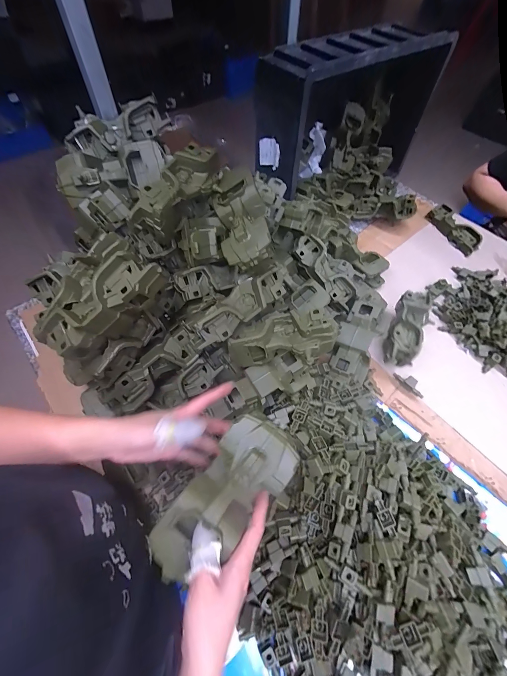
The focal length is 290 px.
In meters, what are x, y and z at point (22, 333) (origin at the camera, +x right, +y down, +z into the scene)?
(-0.521, -0.010, 0.651)

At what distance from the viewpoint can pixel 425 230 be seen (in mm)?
858

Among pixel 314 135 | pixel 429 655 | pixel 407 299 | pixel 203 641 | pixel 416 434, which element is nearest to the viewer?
pixel 203 641

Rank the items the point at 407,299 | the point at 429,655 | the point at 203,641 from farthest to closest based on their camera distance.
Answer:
the point at 407,299
the point at 429,655
the point at 203,641

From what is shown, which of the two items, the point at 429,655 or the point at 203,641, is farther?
the point at 429,655

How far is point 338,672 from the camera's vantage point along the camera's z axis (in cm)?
36.6

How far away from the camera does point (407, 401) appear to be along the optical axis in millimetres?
594

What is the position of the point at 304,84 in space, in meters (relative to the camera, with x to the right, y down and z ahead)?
(0.100, -0.495, 0.564)

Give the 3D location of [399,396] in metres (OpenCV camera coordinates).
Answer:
(0.302, 0.122, 0.599)

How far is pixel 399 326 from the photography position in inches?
23.69

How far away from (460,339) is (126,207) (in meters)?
0.74

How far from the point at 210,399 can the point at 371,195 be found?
810 mm

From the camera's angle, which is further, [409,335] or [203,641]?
[409,335]

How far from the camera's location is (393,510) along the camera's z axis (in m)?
0.43

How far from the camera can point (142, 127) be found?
0.54m

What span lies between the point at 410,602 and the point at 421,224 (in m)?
0.90

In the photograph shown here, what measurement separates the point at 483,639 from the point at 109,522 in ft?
1.67

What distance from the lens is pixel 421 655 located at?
360mm

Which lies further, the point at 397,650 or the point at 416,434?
the point at 416,434

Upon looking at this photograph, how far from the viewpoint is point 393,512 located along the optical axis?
0.43 m

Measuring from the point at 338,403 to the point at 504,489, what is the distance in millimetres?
330

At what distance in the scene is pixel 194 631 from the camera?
0.796 ft

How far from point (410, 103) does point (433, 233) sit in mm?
387
